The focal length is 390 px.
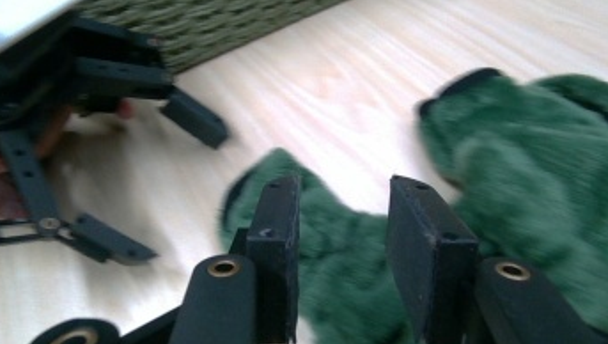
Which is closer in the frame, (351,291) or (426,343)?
(426,343)

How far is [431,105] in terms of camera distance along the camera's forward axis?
0.212m

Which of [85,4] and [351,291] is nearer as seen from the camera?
[351,291]

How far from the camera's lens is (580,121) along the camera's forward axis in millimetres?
185

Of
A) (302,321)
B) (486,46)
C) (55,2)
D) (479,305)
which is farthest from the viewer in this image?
(486,46)

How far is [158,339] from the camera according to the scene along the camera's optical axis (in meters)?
0.062

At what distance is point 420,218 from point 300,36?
0.260 meters

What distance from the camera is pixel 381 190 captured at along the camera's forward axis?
215 mm

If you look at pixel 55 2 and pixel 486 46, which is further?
pixel 486 46

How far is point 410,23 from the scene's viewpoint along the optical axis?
0.996 feet

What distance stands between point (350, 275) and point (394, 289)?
1.9cm

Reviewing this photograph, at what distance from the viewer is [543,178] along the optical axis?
152mm

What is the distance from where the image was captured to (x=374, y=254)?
0.532 feet

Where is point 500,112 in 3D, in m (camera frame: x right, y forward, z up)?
(0.097, 0.190, 0.029)

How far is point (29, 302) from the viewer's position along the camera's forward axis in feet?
0.646

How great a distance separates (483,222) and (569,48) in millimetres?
202

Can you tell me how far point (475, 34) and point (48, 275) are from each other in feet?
1.053

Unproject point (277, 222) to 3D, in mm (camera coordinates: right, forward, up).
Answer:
(-5, 76, -10)

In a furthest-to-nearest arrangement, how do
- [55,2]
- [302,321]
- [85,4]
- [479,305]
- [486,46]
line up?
[486,46] → [85,4] → [302,321] → [55,2] → [479,305]

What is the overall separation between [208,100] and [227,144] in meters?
0.047

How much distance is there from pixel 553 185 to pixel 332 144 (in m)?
0.122

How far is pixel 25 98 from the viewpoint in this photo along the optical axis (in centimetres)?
17.3

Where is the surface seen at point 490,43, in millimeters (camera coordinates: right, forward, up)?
(136, 281, 94)
